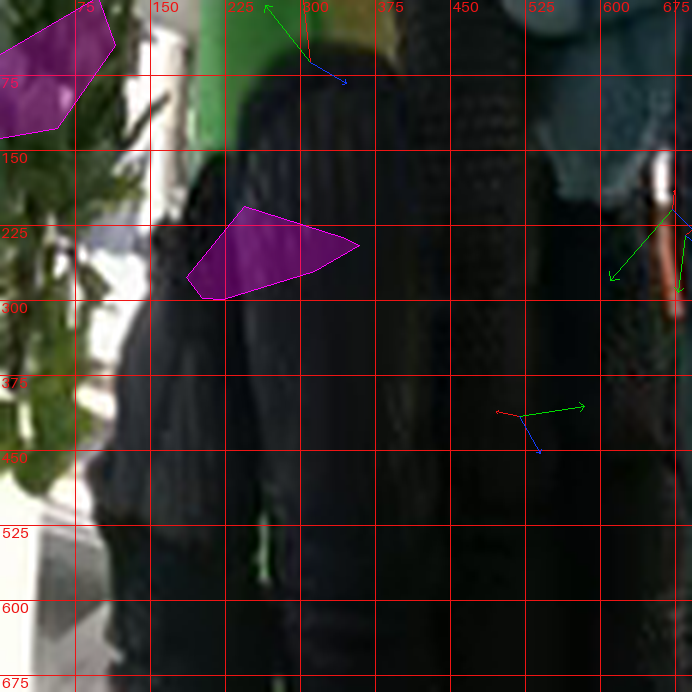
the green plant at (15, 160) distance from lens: 2.67 m
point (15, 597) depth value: 3.05 m
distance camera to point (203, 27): 1.33 m
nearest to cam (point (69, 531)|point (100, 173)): Point (100, 173)
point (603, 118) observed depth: 0.11 m
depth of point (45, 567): 3.28 m
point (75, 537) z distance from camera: 3.26 m
